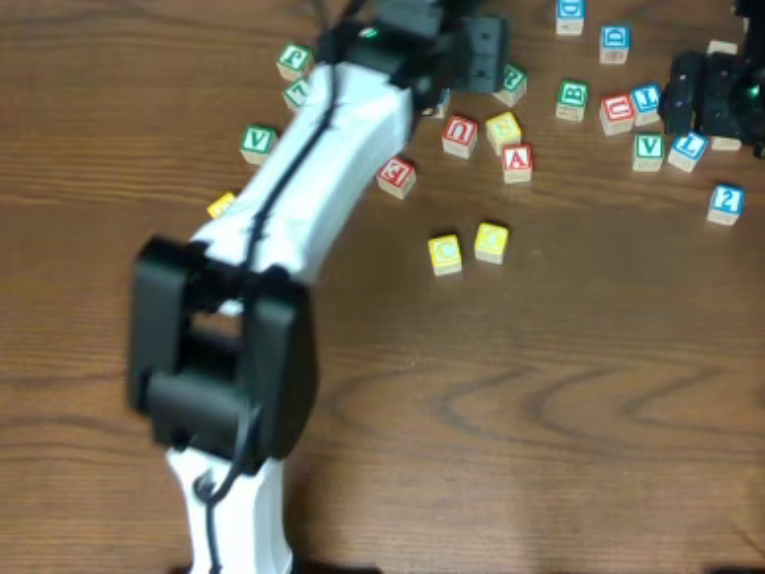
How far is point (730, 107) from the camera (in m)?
0.71
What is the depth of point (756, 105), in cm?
67.7
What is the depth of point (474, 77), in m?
0.78
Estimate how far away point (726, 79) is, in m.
0.71
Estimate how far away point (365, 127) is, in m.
0.56
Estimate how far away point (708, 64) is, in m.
0.71
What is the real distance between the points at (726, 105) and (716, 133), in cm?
2.3
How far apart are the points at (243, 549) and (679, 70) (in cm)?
48.3
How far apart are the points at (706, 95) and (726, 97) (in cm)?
1.7
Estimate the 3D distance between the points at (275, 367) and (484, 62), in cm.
39.0
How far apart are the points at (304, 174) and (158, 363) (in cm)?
13.4
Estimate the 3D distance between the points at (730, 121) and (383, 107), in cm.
29.3
